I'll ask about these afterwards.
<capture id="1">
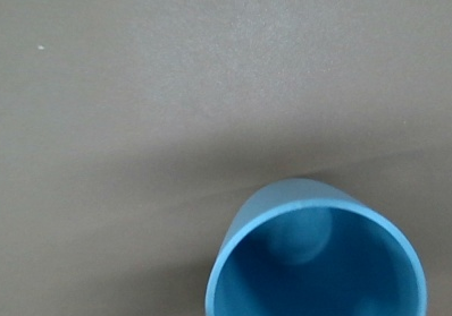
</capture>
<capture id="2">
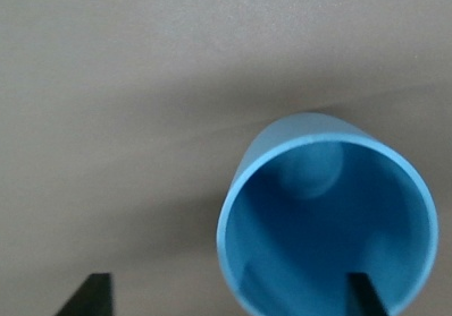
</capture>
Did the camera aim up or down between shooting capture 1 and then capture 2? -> Down
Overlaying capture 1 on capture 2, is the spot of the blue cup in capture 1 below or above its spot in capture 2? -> Below
